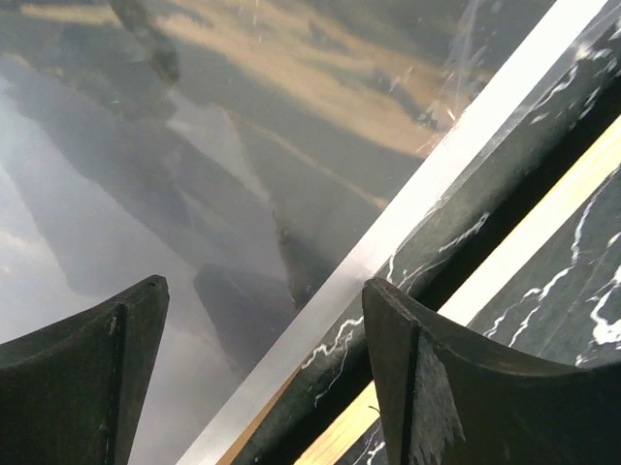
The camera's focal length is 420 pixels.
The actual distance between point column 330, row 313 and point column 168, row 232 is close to 0.081 m.
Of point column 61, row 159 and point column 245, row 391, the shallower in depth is point column 61, row 159.
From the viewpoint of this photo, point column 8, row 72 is 0.159 m away.
